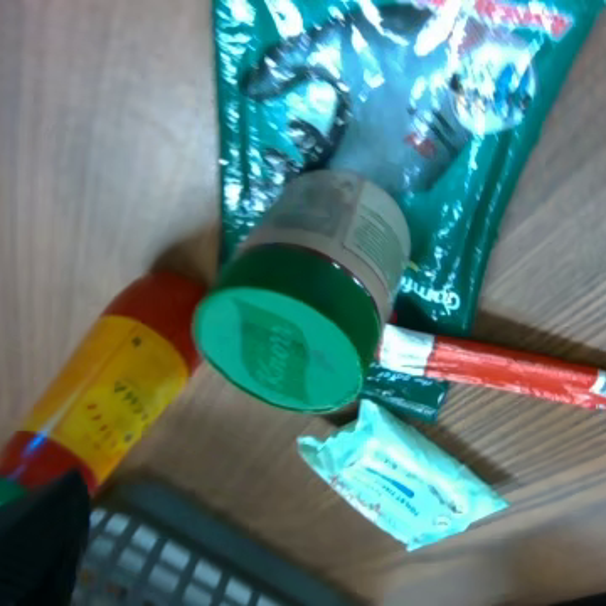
Operator: Measure the width of the green-capped jar from the image. Use m. Format: JSON
Robot: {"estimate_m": 0.058}
Operator: Measure the width of the yellow label from the image. Use m. Format: JSON
Robot: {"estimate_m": 0.068}
Operator: How big is the green-capped jar along its longest side? Use m. Format: JSON
Robot: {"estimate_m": 0.097}
